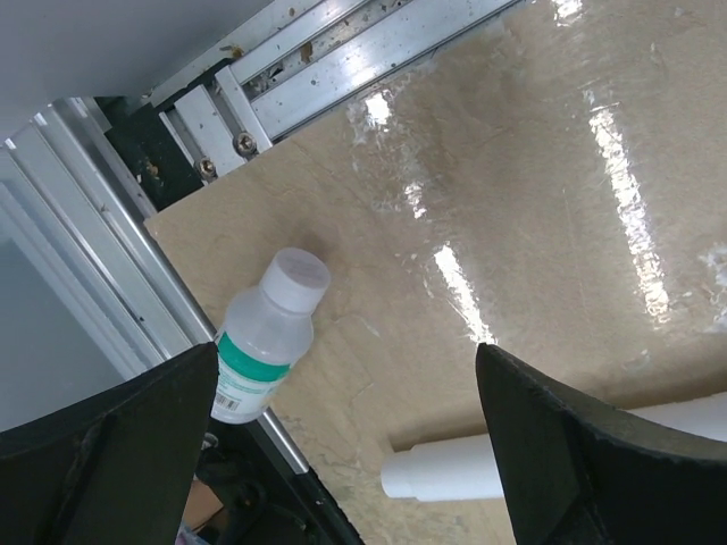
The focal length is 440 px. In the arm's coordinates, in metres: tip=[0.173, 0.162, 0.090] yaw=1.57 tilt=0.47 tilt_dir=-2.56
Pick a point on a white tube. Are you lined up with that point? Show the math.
White tube: at (453, 472)
Spot straight below the gripper: (396, 257)
Error right in the picture: about 0.040 m
Error up in the picture: about -0.109 m
Picture right, in the arm's axes = (cos(yaw), sin(yaw)) = (cos(1.57), sin(1.57)) = (0.001, 1.000)
Picture up, in the arm's axes = (-sin(yaw), cos(yaw)) = (-1.000, 0.001)
Move = error right * picture right + error up * picture up = 0.040 * (0.001, 1.000) + (-0.109) * (-1.000, 0.001) = (0.109, 0.040) m
Goal = tip + move = (0.173, 0.162) + (0.109, 0.040) = (0.282, 0.202) m
Length of the move = sqrt(0.109^2 + 0.040^2) = 0.116 m
Lined up (within 0.02 m)? 0.116 >= 0.02, so no
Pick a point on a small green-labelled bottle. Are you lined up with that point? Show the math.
Small green-labelled bottle: at (268, 334)
Spot straight below the gripper: (396, 257)
Error right in the picture: about -0.052 m
Error up in the picture: about -0.030 m
Picture right, in the arm's axes = (cos(yaw), sin(yaw)) = (cos(1.57), sin(1.57)) = (0.001, 1.000)
Picture up, in the arm's axes = (-sin(yaw), cos(yaw)) = (-1.000, 0.001)
Move = error right * picture right + error up * picture up = -0.052 * (0.001, 1.000) + (-0.030) * (-1.000, 0.001) = (0.030, -0.052) m
Goal = tip + move = (0.173, 0.162) + (0.030, -0.052) = (0.203, 0.110) m
Length of the move = sqrt(0.030^2 + (-0.052)^2) = 0.060 m
Lined up (within 0.02 m)? 0.060 >= 0.02, so no
